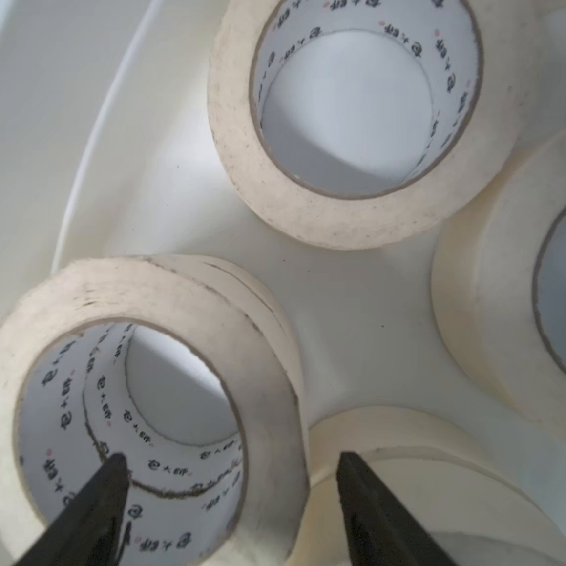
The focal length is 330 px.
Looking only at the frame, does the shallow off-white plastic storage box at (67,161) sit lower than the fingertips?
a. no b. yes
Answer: a. no
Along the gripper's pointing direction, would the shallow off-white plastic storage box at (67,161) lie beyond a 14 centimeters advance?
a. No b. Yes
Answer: a. No
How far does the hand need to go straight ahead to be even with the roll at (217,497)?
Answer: 0.017 meters
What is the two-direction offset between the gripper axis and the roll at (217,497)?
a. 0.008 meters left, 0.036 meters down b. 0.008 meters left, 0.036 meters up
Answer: a. 0.008 meters left, 0.036 meters down
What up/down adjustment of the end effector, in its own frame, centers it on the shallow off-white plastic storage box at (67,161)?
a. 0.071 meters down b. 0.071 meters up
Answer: b. 0.071 meters up
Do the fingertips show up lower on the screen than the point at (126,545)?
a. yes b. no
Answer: b. no
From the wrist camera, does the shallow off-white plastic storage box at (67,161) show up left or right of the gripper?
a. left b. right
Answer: a. left
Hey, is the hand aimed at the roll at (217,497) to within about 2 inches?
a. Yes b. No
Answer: a. Yes
